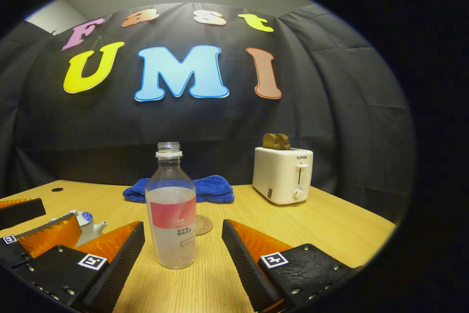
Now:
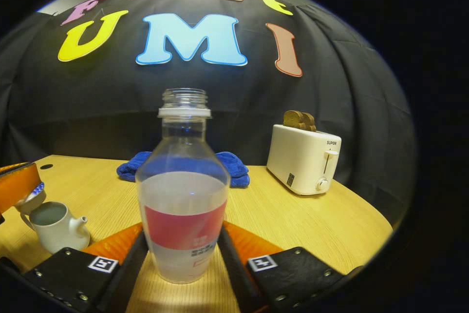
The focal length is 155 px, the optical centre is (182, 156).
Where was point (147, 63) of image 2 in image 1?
[144, 100]
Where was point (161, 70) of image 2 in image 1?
[157, 106]
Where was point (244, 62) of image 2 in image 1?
[226, 93]
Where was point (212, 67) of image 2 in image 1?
[198, 100]
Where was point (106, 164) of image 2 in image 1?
[113, 188]
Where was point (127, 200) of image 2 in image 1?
[133, 215]
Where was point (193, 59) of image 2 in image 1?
[183, 94]
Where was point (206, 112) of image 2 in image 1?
[180, 154]
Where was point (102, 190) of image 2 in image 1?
[112, 209]
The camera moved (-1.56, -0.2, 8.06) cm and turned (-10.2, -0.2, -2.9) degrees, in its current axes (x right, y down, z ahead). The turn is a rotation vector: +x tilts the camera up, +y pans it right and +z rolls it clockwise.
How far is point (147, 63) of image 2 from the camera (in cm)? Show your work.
Match in image 1: (144, 100)
Lens distortion: too large to triangulate
Estimated depth ≈ 37.7 cm
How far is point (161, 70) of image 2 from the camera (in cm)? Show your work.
Match in image 1: (157, 106)
Lens distortion: too large to triangulate
Estimated depth ≈ 38.7 cm
